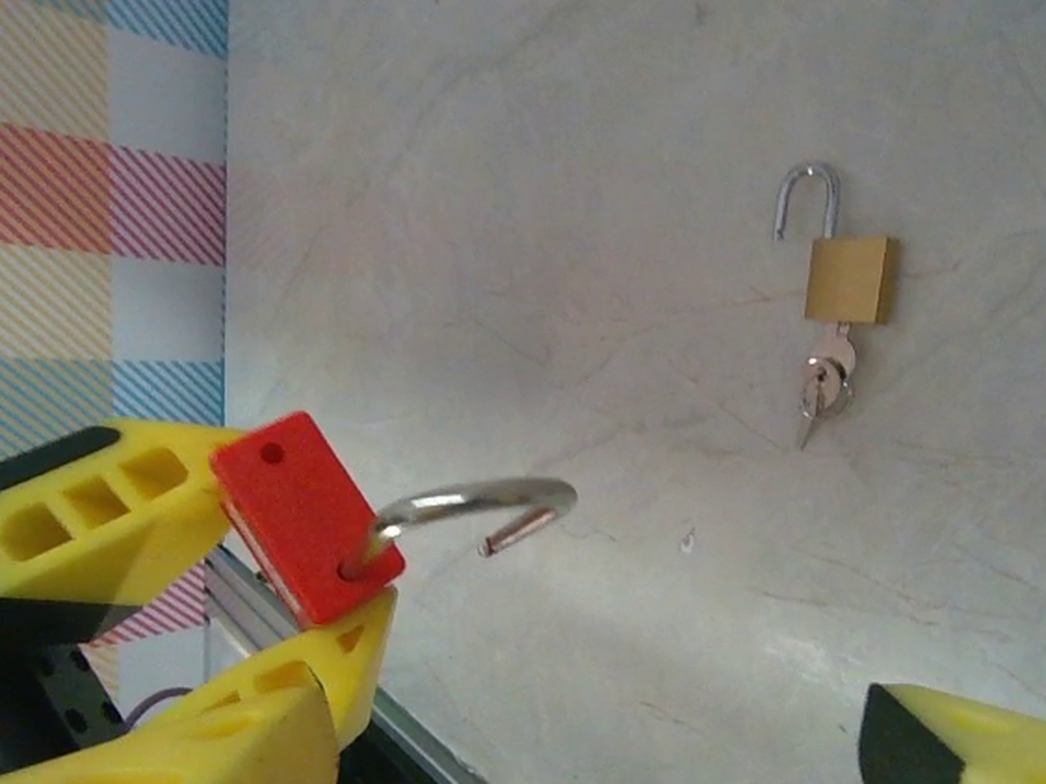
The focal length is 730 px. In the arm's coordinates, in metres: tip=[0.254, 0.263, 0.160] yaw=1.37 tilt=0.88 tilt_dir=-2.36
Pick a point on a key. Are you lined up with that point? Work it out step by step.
Key: at (822, 391)
Going straight down, the gripper lands at: (987, 565)
Gap right in the image ≈ -0.046 m
Gap up in the image ≈ 0.049 m
Image right, in the arm's axes = (cos(yaw), sin(yaw)) = (cos(1.37), sin(1.37)) = (0.199, 0.980)
Image up, in the arm's axes = (-sin(yaw), cos(yaw)) = (-0.980, 0.199)
Move = gap right * image right + gap up * image up = -0.046 * (0.199, 0.980) + 0.049 * (-0.980, 0.199) = (-0.057, -0.035) m
New position = tip + move = (0.254, 0.263) + (-0.057, -0.035) = (0.197, 0.228) m
Distance to move = sqrt((-0.057)^2 + (-0.035)^2) = 0.067 m
Lined up (within 0.02 m)? 0.067 >= 0.02, so no
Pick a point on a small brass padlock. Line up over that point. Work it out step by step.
Small brass padlock: at (849, 279)
Going straight down, the gripper lands at: (987, 565)
Gap right in the image ≈ -0.033 m
Gap up in the image ≈ 0.080 m
Image right, in the arm's axes = (cos(yaw), sin(yaw)) = (cos(1.37), sin(1.37)) = (0.199, 0.980)
Image up, in the arm's axes = (-sin(yaw), cos(yaw)) = (-0.980, 0.199)
Move = gap right * image right + gap up * image up = -0.033 * (0.199, 0.980) + 0.080 * (-0.980, 0.199) = (-0.085, -0.016) m
New position = tip + move = (0.254, 0.263) + (-0.085, -0.016) = (0.169, 0.247) m
Distance to move = sqrt((-0.085)^2 + (-0.016)^2) = 0.086 m
Lined up to begin with (within 0.02 m)? 0.086 >= 0.02, so no
